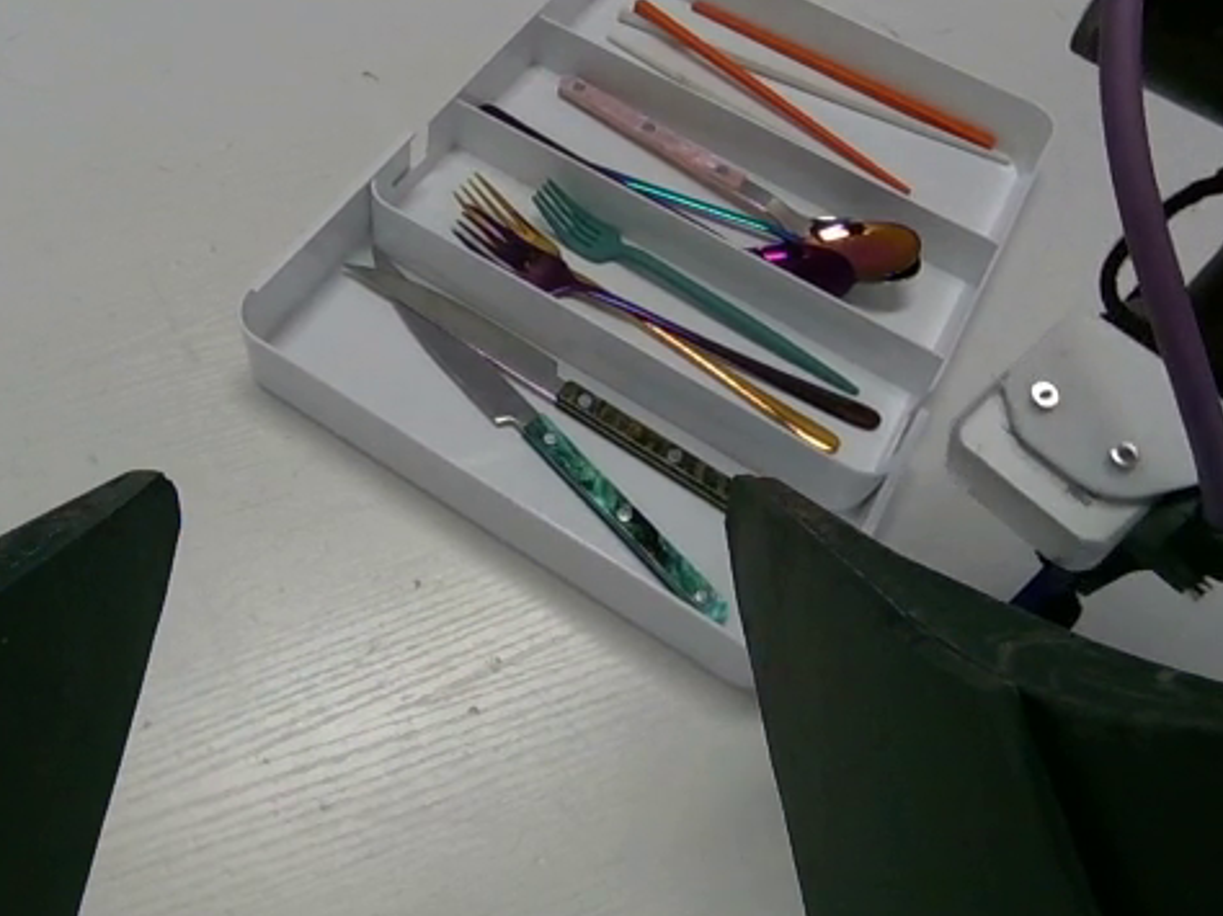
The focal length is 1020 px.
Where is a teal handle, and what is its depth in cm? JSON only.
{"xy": [550, 445], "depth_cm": 44.4}
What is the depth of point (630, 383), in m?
0.454
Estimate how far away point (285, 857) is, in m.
0.360
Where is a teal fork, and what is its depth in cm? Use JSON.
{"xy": [581, 230], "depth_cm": 50.5}
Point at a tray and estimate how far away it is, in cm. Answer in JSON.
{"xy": [334, 349], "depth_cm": 46.6}
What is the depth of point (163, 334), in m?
0.467
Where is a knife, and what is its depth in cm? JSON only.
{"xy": [465, 367], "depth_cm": 46.5}
